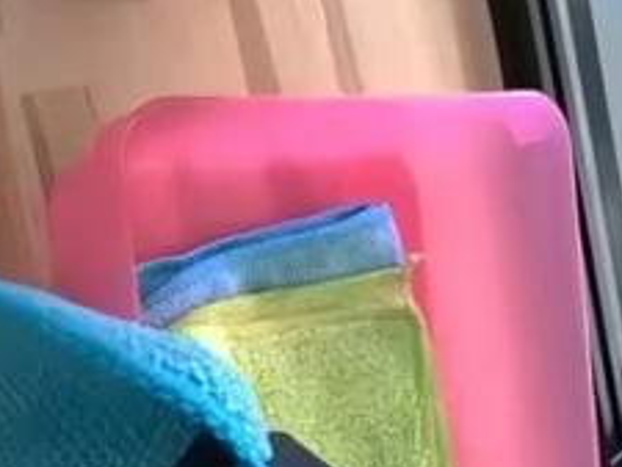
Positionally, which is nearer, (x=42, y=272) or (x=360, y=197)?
(x=42, y=272)

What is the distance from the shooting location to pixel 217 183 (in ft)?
1.072

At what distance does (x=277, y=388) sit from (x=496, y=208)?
0.387 ft

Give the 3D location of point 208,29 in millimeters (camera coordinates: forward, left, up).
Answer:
(340, 39, 75)

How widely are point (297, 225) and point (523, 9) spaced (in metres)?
0.169

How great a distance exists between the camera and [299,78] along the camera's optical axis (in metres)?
0.365

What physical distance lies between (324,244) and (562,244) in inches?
3.83

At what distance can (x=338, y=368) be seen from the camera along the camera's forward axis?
326 millimetres

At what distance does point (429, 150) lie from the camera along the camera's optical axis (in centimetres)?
35.8

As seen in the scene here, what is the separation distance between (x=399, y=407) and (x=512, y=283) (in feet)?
0.233

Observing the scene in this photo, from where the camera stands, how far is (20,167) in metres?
0.286

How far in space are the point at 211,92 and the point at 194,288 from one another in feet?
0.269

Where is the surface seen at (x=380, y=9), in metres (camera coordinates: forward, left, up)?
(0.397, -0.026, 0.093)

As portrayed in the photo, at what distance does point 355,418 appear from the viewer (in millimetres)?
328

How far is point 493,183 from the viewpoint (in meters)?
0.365

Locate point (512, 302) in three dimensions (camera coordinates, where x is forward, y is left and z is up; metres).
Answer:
(0.372, -0.078, -0.028)

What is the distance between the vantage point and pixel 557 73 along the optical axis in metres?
0.434

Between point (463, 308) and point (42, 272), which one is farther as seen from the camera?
point (463, 308)

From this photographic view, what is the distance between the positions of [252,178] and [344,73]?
7.3 centimetres

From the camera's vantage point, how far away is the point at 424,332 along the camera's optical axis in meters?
0.352
